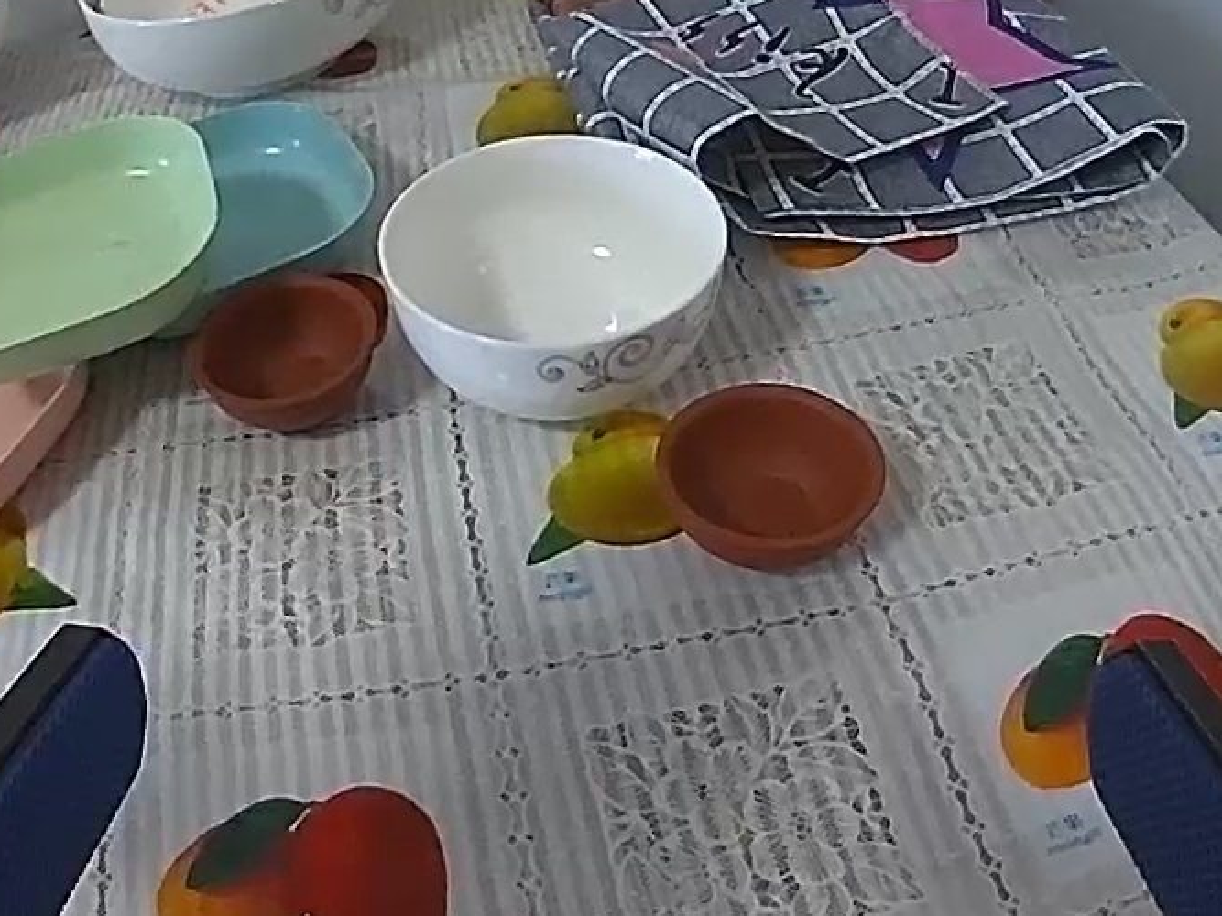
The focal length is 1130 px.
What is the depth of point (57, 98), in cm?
62.2
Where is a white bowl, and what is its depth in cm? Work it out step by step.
Position in the image: (556, 268)
Edges: (383, 278), (719, 278)
Apparent span = 719 - 383 = 336 px
Actual span: about 11.8 cm
Depth = focal length * actual span / apparent span = 1130 * 11.8 / 336 = 39.7 cm
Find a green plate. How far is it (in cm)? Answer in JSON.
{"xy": [66, 251], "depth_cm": 44.1}
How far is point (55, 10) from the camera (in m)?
0.694
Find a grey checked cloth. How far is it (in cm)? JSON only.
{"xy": [830, 101], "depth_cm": 51.3}
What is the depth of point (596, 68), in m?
0.508
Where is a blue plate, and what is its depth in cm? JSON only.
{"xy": [292, 176], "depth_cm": 52.6}
